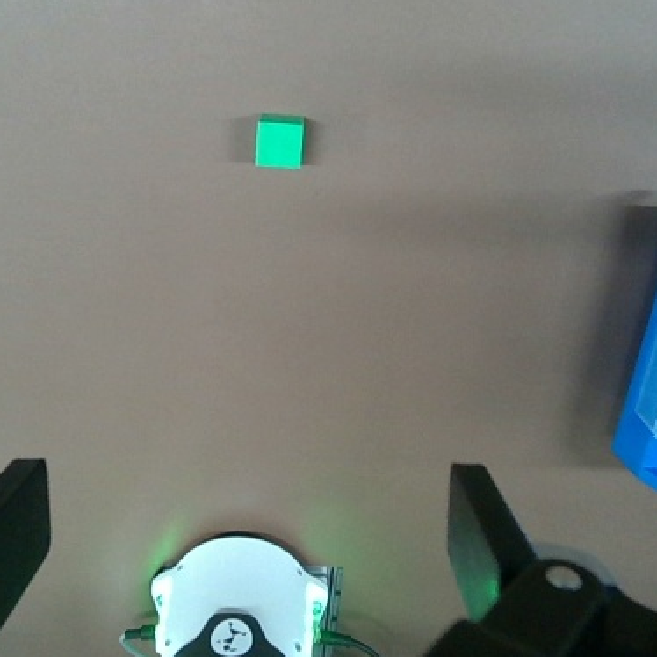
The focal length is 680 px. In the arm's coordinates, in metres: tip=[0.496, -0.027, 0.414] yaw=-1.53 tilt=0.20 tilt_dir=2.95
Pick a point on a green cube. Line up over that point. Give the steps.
Green cube: at (278, 132)
Spot straight below the gripper: (304, 183)
Gap right in the image: about -0.018 m
Gap up in the image: about 0.046 m
Image right, in the arm's axes = (cos(yaw), sin(yaw)) = (cos(-1.53), sin(-1.53)) = (0.041, -0.999)
Image up, in the arm's axes = (-sin(yaw), cos(yaw)) = (0.999, 0.041)
Move = gap right * image right + gap up * image up = -0.018 * (0.041, -0.999) + 0.046 * (0.999, 0.041) = (0.045, 0.020) m
Goal = tip + move = (0.496, -0.027) + (0.045, 0.020) = (0.541, -0.007) m
Length of the move = sqrt(0.045^2 + 0.020^2) = 0.049 m
Lined up before the move (within 0.02 m)? 0.049 >= 0.02, so no
